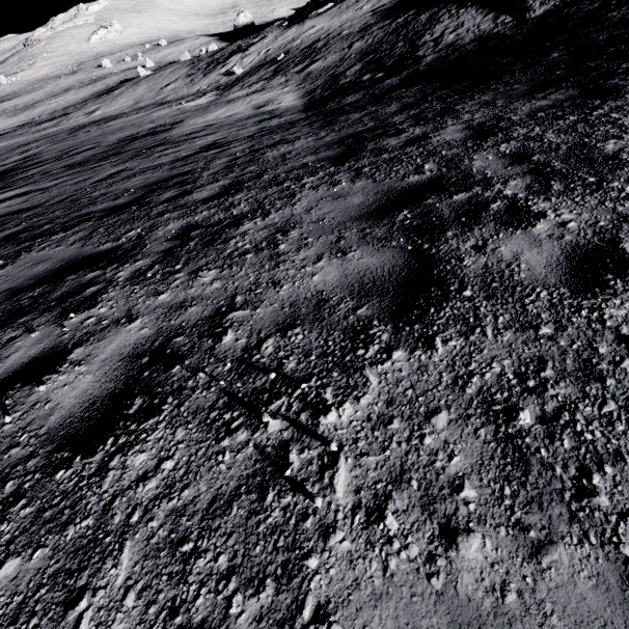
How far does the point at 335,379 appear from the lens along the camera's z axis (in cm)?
191

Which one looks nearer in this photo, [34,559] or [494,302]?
[34,559]

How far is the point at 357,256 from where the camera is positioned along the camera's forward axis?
115 inches

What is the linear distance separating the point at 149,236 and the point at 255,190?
5.56 ft

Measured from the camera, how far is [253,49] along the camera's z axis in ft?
105

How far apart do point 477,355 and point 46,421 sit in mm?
2646

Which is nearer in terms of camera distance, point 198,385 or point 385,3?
point 198,385

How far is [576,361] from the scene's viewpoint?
5.53 feet

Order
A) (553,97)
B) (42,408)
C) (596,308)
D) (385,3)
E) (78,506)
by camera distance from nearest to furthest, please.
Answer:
(78,506), (596,308), (42,408), (553,97), (385,3)

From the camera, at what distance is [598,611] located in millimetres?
1011

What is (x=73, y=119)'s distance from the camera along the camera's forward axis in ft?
109

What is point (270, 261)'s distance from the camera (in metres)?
3.18

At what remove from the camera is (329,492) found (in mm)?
1432

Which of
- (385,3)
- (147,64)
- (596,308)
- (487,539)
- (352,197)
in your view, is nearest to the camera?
(487,539)

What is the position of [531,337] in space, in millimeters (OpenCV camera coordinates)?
(1210, 131, 1857)

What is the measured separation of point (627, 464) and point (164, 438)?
2.10m

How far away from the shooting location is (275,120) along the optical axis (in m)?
13.0

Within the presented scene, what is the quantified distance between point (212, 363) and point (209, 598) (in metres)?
1.25

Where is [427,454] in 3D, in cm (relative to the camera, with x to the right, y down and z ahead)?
(50, 62, 148)

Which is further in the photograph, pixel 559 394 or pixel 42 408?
pixel 42 408

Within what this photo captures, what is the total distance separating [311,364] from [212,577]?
1.10 meters

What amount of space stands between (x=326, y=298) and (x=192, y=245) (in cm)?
211

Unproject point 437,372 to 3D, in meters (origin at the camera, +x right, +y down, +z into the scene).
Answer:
(0.67, 0.31, 1.81)
